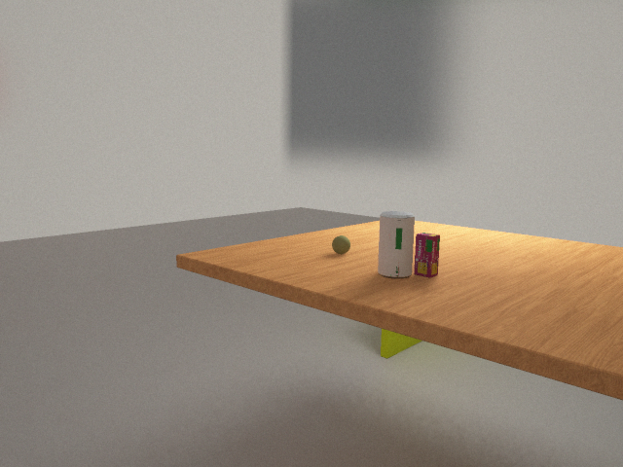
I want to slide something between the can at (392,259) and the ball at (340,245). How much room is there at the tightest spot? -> 16 cm
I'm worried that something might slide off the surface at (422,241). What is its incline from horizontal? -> 90°
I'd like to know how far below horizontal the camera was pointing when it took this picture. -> 10°
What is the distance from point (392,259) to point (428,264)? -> 7 cm
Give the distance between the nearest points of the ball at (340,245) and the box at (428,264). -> 20 cm
